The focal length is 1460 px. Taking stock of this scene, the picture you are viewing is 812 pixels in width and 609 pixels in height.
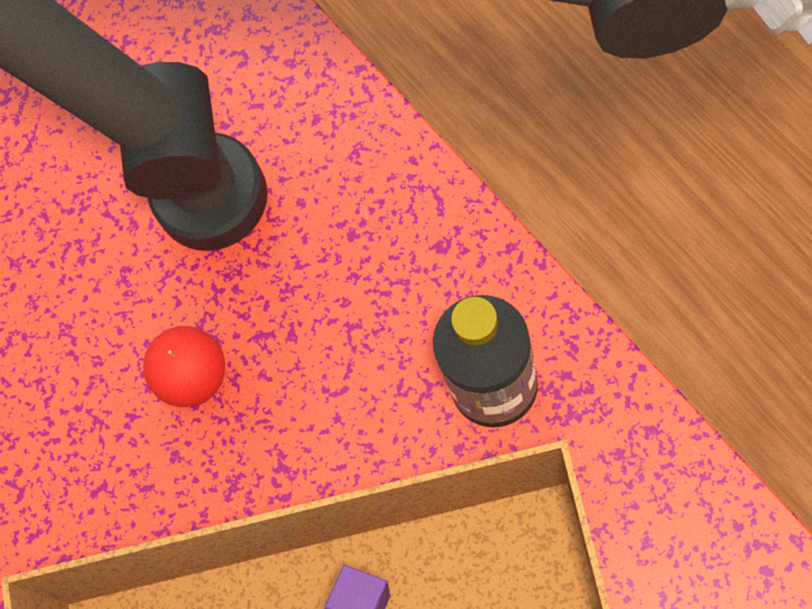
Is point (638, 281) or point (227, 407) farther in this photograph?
point (638, 281)

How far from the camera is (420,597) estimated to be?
107.8cm

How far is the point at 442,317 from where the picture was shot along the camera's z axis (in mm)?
1023

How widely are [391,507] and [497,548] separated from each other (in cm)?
9.5

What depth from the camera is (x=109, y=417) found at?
1.161 metres

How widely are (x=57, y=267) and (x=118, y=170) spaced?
98 millimetres

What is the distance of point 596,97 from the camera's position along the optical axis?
6.361ft

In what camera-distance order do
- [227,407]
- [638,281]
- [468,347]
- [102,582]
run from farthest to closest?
[638,281] → [227,407] → [102,582] → [468,347]

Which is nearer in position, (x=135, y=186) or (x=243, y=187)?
(x=135, y=186)

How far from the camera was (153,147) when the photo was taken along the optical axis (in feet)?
3.427

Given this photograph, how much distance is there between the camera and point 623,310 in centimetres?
183.9

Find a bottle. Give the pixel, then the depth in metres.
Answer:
(486,360), 0.992 metres

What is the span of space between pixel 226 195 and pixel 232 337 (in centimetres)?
11.4

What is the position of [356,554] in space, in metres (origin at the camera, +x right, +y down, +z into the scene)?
(-0.037, 0.188, 1.095)

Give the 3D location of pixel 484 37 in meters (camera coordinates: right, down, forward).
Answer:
(0.108, -0.365, 1.991)

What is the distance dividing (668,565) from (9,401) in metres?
0.536

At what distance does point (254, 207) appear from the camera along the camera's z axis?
3.845 ft

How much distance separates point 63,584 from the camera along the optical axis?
1.046m
